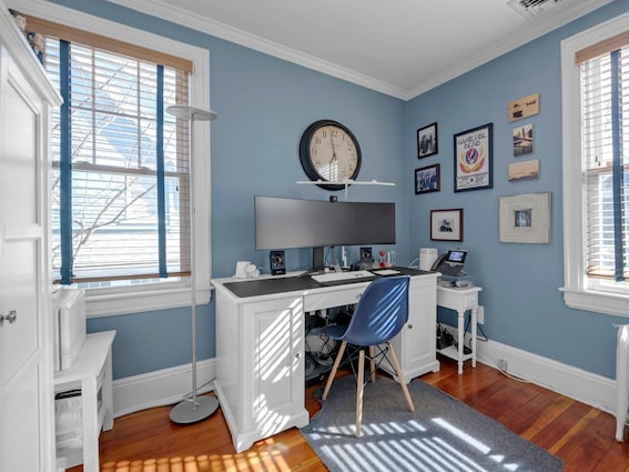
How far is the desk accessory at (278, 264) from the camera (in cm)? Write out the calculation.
Opposite edges: (276, 250), (278, 275)
Actual size ≈ 18.7 cm
Apparent size = √((278 − 276)² + (275 − 250)²) = 25 px
Focal length ≈ 310 px
Distance = focal length × actual size / apparent size = 310 × 18.7 / 25 = 231.9 cm
